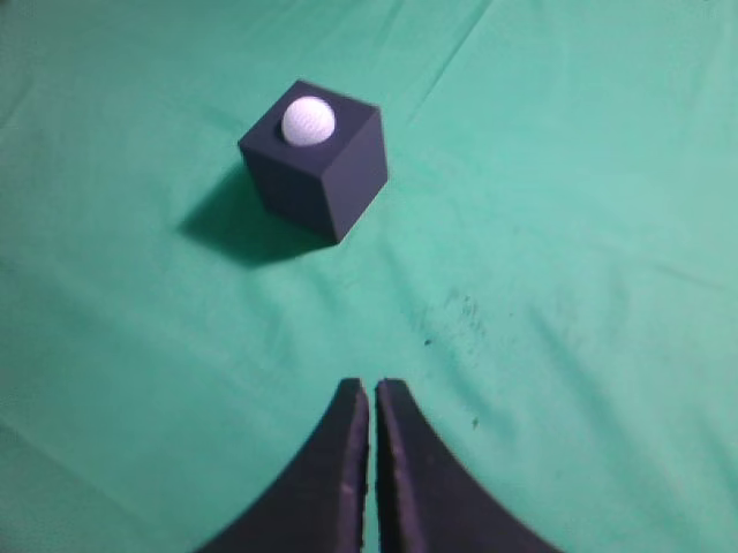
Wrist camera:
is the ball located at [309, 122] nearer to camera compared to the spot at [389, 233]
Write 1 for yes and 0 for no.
1
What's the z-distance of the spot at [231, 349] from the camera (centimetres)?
The spot at [231, 349] sits about 43 cm away.
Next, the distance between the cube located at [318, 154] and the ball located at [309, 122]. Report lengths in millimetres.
About 24 mm, straight-line.
